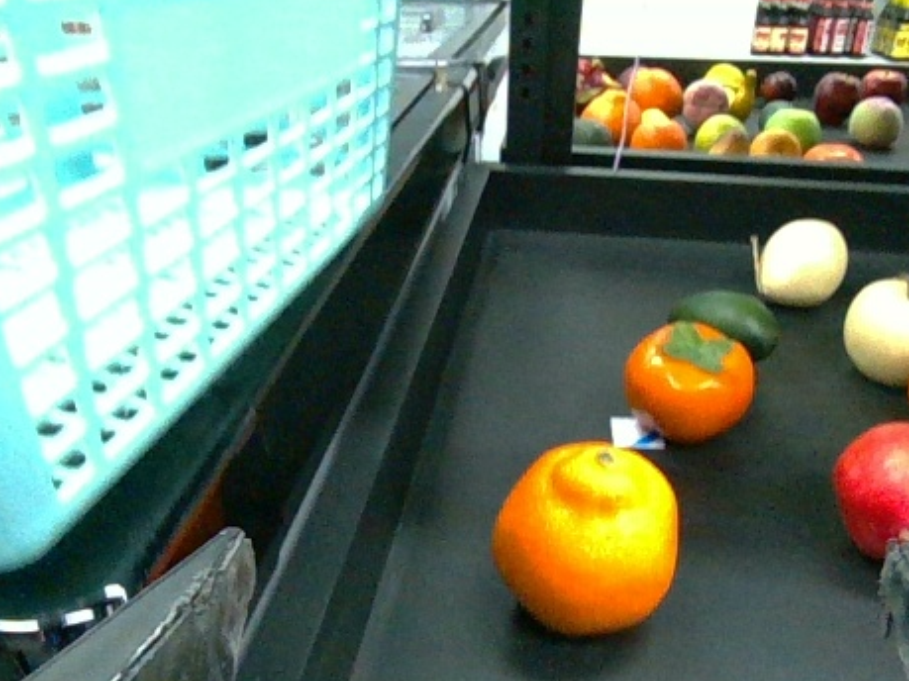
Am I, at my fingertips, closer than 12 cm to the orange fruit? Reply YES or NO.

NO

